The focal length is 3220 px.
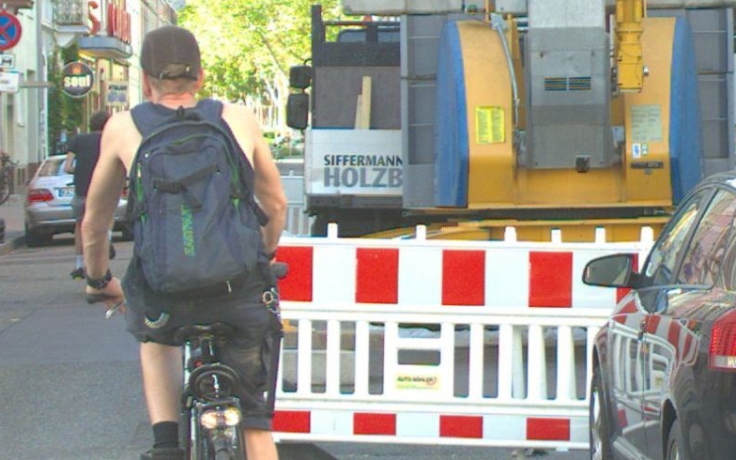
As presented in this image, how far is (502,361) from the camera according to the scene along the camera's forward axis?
2191cm

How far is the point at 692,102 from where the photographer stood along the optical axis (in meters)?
21.6

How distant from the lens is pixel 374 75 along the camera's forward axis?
103 ft

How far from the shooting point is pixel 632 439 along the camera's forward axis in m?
12.7

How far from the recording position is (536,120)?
21.7 metres

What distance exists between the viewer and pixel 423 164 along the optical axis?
84.4 feet

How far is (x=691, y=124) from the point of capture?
70.6 feet

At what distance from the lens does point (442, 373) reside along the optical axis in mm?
20942

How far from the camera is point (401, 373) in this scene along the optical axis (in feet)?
69.3
